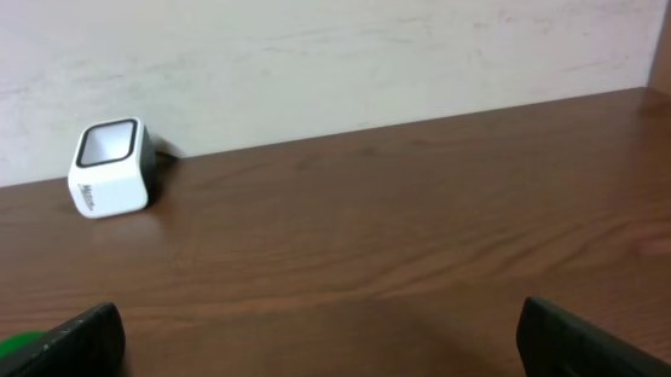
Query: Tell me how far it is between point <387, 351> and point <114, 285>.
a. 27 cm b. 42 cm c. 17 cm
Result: a
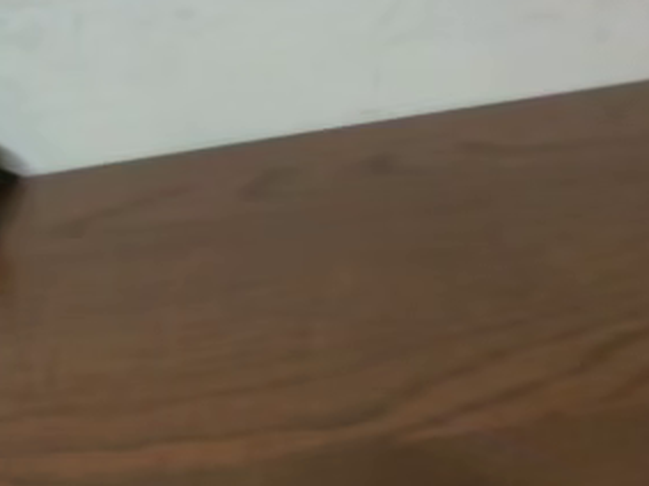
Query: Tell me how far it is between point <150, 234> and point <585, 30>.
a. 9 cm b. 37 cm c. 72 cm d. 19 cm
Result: b
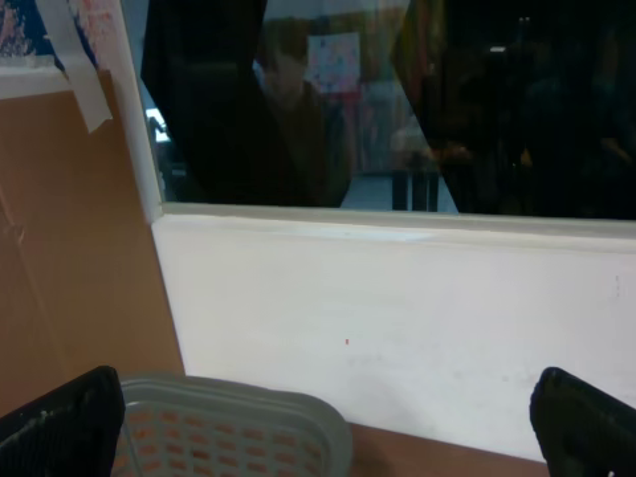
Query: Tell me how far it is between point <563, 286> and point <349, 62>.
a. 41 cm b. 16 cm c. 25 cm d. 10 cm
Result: a
